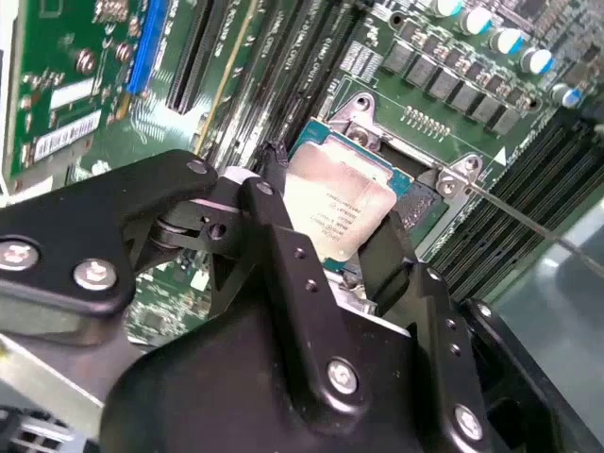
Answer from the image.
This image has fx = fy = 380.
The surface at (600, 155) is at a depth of 18.3 centimeters.
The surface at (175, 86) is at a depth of 17.4 centimeters.
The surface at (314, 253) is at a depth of 9.2 centimeters.
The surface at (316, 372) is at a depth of 6.1 centimeters.
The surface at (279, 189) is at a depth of 12.5 centimeters.
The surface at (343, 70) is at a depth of 17.0 centimeters.
